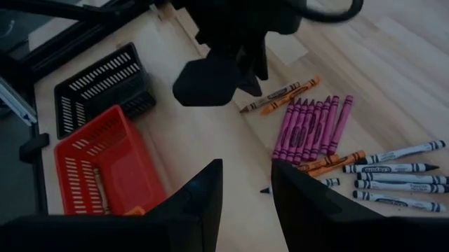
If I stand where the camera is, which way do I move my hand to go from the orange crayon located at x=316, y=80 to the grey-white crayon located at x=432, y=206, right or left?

right

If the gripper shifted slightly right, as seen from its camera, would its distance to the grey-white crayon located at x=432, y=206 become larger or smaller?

smaller

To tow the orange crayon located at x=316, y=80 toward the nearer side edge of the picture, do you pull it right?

yes

